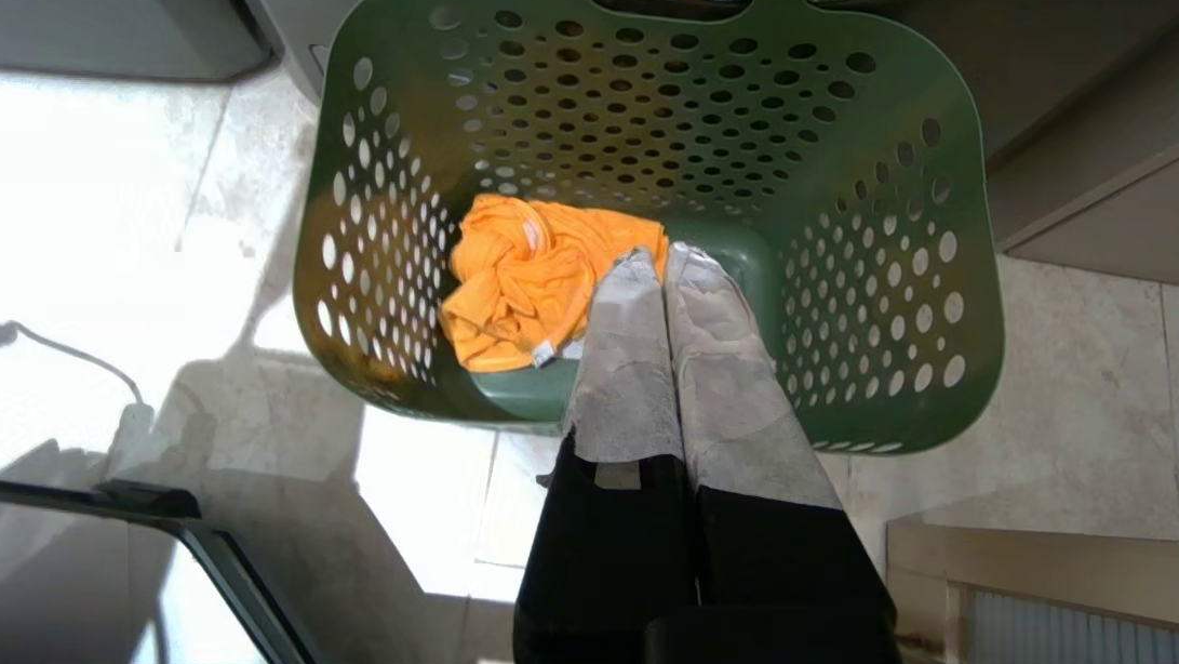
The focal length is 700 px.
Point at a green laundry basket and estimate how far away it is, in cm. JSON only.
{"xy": [769, 129], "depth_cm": 52.2}
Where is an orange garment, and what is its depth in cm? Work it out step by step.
Position in the image: (535, 253)
Opposite edges: (542, 361), (564, 206)
Size in pixels = √((564 − 542)² + (361 − 206)²) = 157 px
Real size ≈ 14.7 cm
Distance from the camera = focal length × real size ÷ size in pixels = 700 × 14.7 ÷ 157 = 65.5 cm
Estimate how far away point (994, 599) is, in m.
0.49
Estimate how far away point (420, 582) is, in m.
0.59
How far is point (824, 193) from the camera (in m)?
0.57
